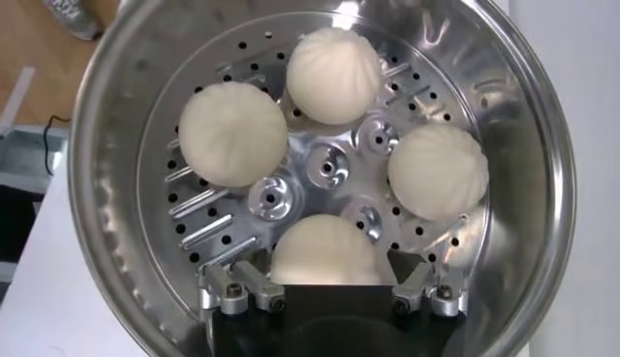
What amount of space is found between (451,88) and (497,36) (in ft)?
0.184

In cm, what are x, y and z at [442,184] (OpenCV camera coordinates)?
(9.2, 0.2, 23.0)

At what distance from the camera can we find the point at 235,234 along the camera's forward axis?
234mm

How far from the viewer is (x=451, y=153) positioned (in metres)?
0.226

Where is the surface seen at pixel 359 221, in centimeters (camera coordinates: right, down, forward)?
(3.6, 3.1, 25.2)

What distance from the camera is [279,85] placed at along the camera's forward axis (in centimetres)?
26.3

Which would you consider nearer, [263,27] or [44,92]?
[263,27]

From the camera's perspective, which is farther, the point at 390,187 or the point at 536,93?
the point at 390,187

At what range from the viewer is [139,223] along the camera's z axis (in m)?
0.206

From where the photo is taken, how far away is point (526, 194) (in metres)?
0.212

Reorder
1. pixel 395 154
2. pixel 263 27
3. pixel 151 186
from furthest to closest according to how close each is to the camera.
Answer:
1. pixel 263 27
2. pixel 395 154
3. pixel 151 186

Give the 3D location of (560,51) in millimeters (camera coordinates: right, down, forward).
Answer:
(335, -177, 433)

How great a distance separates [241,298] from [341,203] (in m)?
0.126

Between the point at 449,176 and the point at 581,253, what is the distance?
259mm

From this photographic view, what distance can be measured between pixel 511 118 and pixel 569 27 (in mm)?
327

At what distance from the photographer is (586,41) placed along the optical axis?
39.7 cm

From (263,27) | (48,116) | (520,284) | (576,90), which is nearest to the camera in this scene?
(520,284)

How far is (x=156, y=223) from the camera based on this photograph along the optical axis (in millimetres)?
219

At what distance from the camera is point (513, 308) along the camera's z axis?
0.609 ft

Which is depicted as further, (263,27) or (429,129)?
(263,27)

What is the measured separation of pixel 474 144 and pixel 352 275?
0.430ft

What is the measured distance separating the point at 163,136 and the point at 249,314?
6.13 inches

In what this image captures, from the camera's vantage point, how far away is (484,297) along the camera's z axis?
0.212 metres
